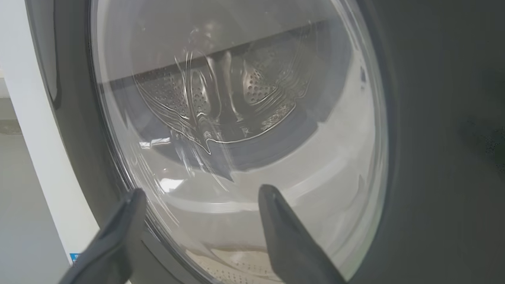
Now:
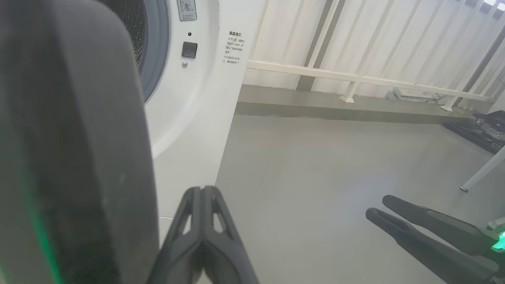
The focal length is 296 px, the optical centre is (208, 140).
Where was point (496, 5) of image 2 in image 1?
out of view
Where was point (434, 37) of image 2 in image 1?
out of view
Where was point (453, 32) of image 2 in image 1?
out of view
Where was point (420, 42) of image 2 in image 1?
out of view
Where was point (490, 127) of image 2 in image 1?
out of view
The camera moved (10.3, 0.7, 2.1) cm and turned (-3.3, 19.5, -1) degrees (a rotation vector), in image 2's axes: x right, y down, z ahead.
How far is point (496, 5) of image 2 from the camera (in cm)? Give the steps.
In image 1: out of view, so can't triangulate
Estimated depth ~ 152.6 cm
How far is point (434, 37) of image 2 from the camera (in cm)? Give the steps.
In image 1: out of view, so can't triangulate
Estimated depth ~ 154.0 cm
